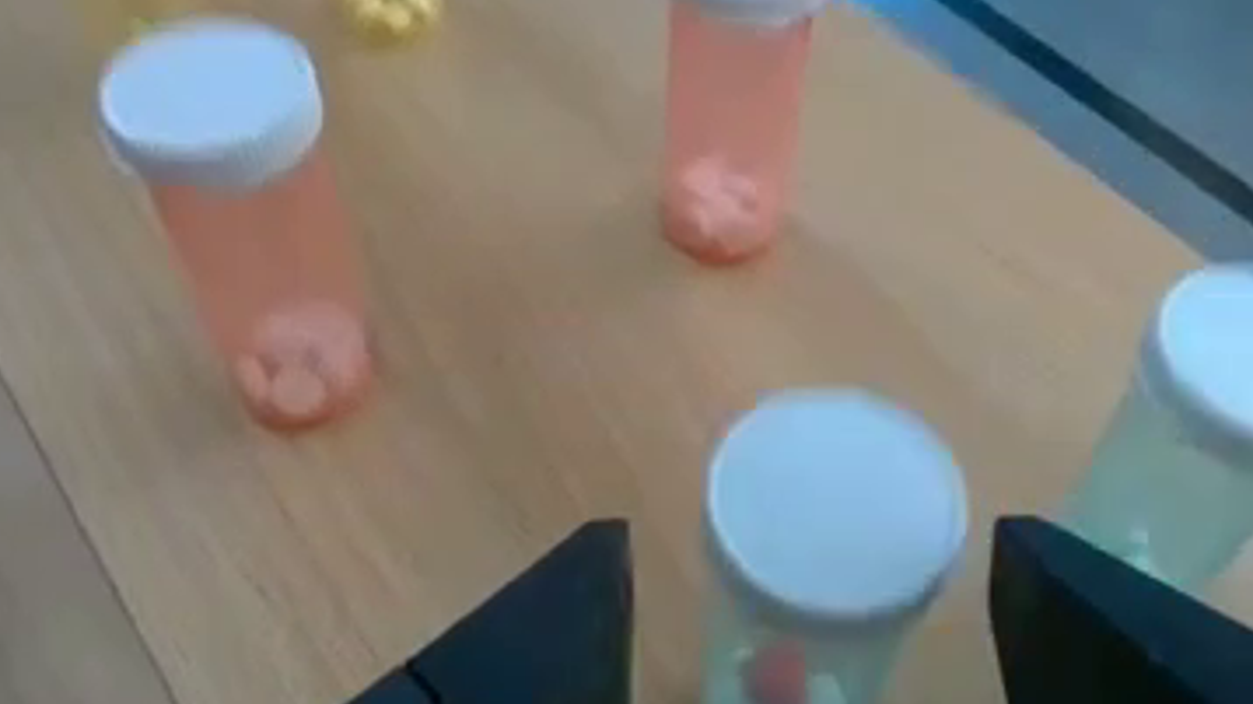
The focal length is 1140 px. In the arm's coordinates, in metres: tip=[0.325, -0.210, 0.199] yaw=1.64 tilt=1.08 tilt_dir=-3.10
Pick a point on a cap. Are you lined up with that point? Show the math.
Cap: pixel (215, 110)
Where the gripper would land, going straight down: (833, 562)
Gap right in the picture ≈ -0.074 m
Gap up in the picture ≈ 0.058 m
Picture right, in the arm's axes = (cos(yaw), sin(yaw)) = (cos(1.64), sin(1.64)) = (-0.069, 0.998)
Picture up, in the arm's axes = (-sin(yaw), cos(yaw)) = (-0.998, -0.069)
Move = gap right × picture right + gap up × picture up = -0.074 × (-0.069, 0.998) + 0.058 × (-0.998, -0.069) = (-0.053, -0.078) m
Goal = tip + move = (0.325, -0.210) + (-0.053, -0.078) = (0.272, -0.288) m
Length of the move = √((-0.053)² + (-0.078)²) = 0.094 m
Lined up (within 0.02 m)? 0.094 ≥ 0.02, so no
